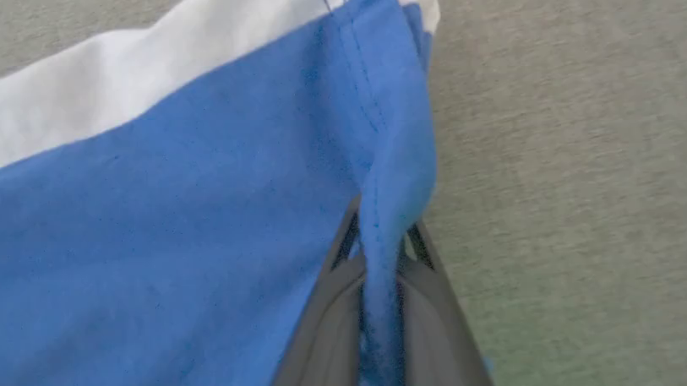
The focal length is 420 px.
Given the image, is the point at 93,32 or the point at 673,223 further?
the point at 93,32

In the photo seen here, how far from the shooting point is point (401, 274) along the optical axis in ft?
0.251

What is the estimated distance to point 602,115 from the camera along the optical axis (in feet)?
0.388

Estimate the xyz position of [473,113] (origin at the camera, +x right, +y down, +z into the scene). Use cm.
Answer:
(4.1, -2.5, 12.6)

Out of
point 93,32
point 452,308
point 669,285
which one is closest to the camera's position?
point 452,308

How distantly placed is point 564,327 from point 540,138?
2.11 inches

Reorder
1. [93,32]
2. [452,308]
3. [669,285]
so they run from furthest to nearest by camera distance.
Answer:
[93,32] → [669,285] → [452,308]

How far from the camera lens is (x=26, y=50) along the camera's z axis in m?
0.171

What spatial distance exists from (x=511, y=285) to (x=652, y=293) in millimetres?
37

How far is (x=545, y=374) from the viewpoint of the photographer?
0.109m

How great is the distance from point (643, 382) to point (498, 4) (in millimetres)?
120

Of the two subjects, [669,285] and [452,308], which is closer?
[452,308]

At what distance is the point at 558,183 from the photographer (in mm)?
117

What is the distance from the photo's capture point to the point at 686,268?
106mm

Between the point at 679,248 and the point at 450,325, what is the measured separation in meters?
0.086

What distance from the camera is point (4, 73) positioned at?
0.170 meters

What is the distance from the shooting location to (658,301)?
4.17 inches

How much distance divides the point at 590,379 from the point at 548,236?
0.038m

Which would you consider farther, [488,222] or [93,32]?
[93,32]

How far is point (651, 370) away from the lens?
103 mm

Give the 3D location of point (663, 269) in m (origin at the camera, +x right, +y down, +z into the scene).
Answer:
(0.087, 0.021, 0.107)

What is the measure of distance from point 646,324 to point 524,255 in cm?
3.5

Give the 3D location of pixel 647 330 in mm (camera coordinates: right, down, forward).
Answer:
(80, 37, 105)
